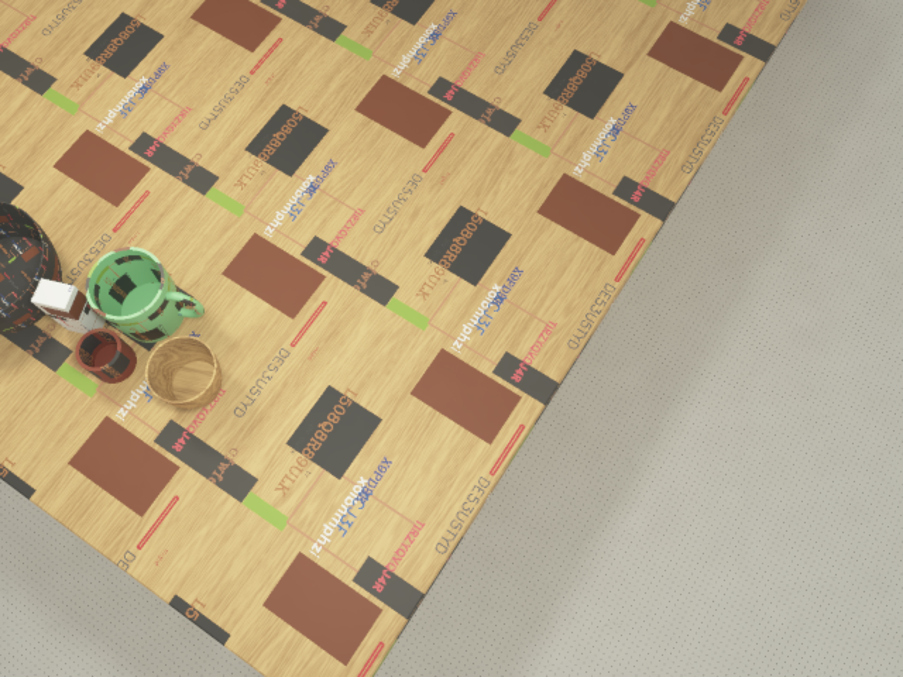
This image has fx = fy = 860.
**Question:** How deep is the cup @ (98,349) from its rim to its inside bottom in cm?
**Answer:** around 4.0 centimeters

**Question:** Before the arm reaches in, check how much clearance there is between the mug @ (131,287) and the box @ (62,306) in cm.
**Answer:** around 1.1 centimeters

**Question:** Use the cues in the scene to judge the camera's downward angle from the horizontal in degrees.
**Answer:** around 70 deg

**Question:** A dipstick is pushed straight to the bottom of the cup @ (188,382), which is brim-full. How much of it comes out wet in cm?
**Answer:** around 5.5 centimeters

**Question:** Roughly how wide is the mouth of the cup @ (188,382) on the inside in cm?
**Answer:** around 7.2 centimeters

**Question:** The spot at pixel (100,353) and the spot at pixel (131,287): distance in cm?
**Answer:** around 8.5 centimeters

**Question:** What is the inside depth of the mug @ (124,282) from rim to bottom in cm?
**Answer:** around 8.0 centimeters

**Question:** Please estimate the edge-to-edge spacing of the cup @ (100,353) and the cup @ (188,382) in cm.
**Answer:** around 4.0 centimeters

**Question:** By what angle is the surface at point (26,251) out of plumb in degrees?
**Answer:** around 90 deg

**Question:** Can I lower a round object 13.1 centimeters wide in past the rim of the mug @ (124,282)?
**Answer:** nope

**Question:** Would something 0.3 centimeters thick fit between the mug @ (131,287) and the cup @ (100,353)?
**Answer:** yep

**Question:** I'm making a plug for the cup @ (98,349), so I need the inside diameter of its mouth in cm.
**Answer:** around 4.2 centimeters

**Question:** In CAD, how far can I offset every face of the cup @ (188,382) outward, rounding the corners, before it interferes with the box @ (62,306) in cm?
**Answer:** around 9.9 centimeters

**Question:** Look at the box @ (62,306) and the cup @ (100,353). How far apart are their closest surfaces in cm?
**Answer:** around 1.4 centimeters

